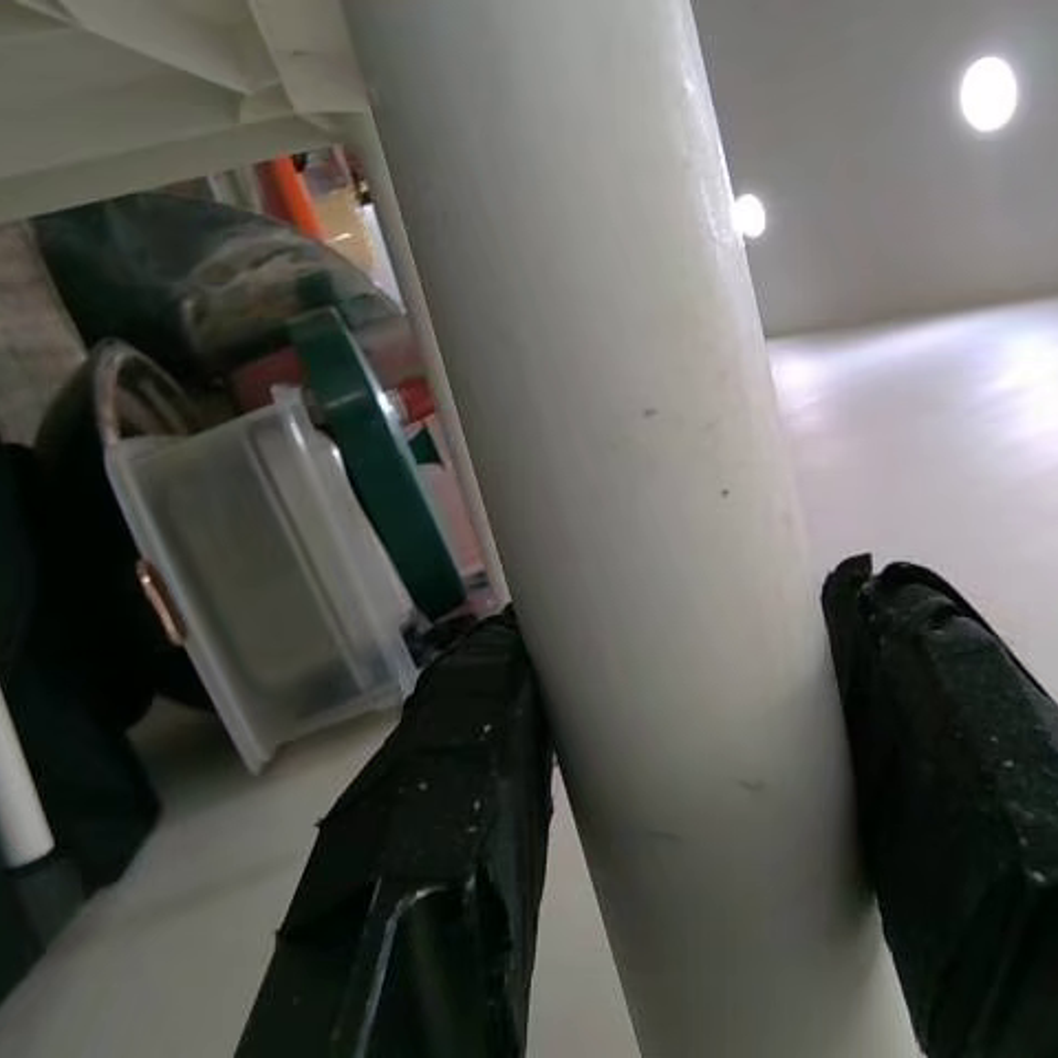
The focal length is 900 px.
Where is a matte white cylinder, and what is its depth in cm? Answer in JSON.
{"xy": [549, 131], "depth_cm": 6.9}
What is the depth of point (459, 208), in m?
0.07
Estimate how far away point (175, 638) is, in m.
0.76
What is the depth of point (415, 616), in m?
0.86
